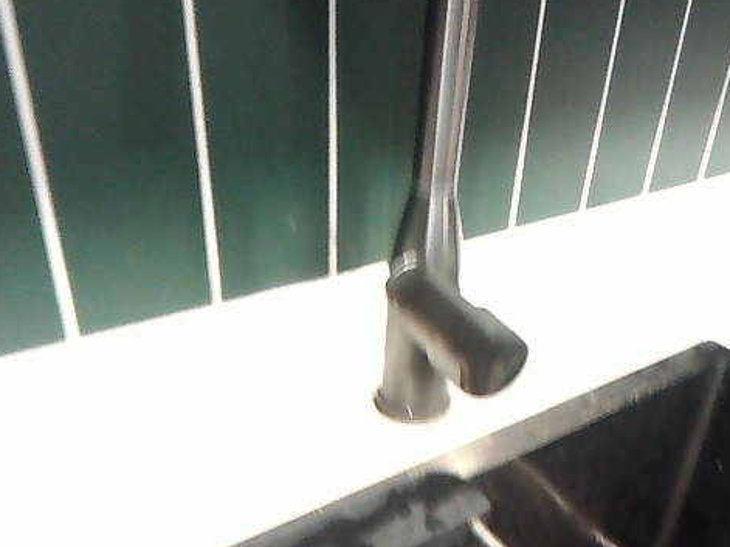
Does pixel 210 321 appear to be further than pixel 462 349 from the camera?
Yes

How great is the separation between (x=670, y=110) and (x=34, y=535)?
0.536 m

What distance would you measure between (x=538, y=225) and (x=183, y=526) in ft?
1.129

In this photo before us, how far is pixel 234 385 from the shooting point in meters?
0.426

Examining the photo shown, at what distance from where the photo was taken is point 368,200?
1.464 ft

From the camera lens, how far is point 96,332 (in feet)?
1.257

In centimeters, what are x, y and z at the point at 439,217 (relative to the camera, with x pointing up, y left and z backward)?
(2.9, -3.8, -36.3)

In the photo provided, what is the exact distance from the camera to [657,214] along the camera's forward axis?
2.002 ft

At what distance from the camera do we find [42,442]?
37.7 cm

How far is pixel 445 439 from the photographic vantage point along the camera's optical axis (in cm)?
39.8

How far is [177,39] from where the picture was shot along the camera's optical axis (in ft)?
1.142

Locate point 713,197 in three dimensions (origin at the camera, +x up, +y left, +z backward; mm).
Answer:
(71, -326, -650)

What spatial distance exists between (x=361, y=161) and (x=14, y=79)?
0.615 ft

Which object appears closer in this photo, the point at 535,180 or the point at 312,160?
the point at 312,160

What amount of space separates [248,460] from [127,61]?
0.208 metres

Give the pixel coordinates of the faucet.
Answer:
[428, 251]

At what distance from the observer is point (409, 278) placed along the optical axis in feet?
0.958
